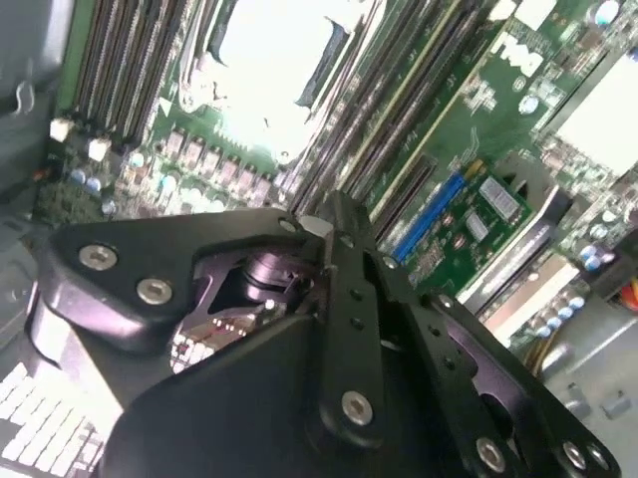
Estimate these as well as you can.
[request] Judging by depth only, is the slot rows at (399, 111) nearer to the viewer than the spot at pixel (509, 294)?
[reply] yes
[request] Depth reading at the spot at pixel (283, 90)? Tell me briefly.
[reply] About 19.1 cm from the camera.
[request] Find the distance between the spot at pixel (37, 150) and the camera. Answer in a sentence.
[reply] I'd say 21.2 cm.
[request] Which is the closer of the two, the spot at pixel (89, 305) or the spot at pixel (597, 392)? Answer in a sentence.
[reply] That would be the spot at pixel (89, 305).
